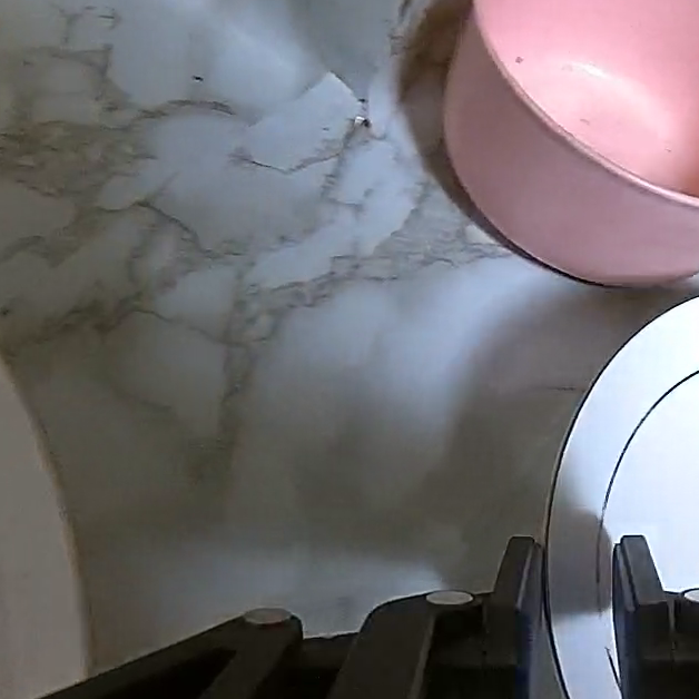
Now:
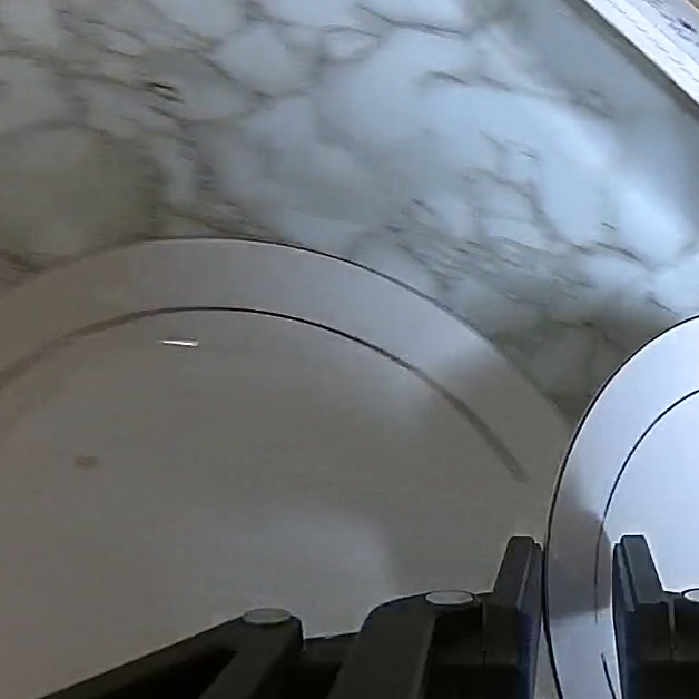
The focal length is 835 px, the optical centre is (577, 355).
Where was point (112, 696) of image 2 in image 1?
on the gripper
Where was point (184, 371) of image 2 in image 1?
out of view
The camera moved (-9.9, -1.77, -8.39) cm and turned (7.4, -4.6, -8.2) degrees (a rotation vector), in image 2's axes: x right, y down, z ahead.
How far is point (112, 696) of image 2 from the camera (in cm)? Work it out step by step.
Same point in image 1: it moves with the camera, so can't triangulate
Depth ≈ 7.2 cm
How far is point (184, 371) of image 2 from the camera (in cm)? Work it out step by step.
Same point in image 1: out of view, so can't triangulate
Depth ≈ 20.5 cm
